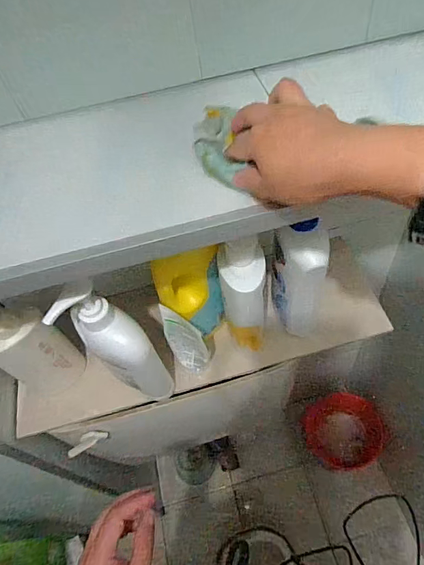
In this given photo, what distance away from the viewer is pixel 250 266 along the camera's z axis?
0.48 meters

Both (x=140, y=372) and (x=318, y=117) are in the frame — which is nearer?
(x=318, y=117)

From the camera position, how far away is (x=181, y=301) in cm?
55.0

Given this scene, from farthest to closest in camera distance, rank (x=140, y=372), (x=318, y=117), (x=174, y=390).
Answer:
(x=174, y=390) → (x=140, y=372) → (x=318, y=117)

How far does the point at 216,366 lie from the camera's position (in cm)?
64.0

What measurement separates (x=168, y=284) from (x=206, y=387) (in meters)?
0.21

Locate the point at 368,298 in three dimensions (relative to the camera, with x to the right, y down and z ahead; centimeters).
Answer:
(27.4, 2.8, 67.4)

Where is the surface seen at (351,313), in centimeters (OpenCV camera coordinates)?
(23.9, 5.3, 66.1)

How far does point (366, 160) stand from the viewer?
0.22m

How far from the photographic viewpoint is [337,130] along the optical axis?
9.69 inches

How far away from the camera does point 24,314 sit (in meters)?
0.50

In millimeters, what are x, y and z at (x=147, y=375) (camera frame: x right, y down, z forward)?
(-86, 126, 546)

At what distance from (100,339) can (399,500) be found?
66.3 cm

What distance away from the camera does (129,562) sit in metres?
0.38

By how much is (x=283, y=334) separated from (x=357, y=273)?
0.586ft

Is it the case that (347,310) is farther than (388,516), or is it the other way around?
(388,516)

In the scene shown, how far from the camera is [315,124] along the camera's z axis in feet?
0.85

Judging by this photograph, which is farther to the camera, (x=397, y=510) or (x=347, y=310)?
(x=397, y=510)

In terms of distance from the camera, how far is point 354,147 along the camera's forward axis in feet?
0.75

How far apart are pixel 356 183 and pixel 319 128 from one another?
0.05 m

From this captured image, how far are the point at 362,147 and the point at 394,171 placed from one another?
2.7 cm

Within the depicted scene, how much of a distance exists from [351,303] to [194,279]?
299 millimetres

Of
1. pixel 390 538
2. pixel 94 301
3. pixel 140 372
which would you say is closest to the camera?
pixel 94 301
